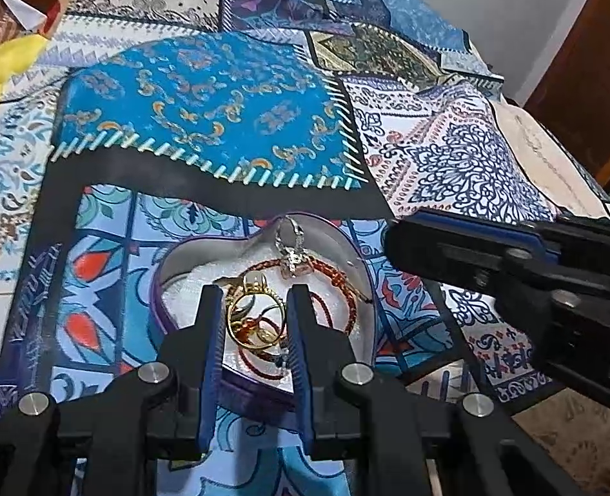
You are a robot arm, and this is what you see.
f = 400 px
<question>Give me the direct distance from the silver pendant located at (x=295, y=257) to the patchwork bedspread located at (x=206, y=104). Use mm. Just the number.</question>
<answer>152</answer>
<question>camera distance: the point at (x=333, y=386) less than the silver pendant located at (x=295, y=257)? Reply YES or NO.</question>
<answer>YES</answer>
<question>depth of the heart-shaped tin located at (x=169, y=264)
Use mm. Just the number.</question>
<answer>157</answer>
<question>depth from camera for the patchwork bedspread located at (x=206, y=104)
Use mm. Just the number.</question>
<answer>273</answer>
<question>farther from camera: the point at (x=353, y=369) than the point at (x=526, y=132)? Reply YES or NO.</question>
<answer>NO</answer>
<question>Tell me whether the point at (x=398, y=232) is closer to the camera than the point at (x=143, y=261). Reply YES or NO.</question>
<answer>YES</answer>
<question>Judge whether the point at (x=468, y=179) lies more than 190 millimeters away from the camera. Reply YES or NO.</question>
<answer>YES</answer>
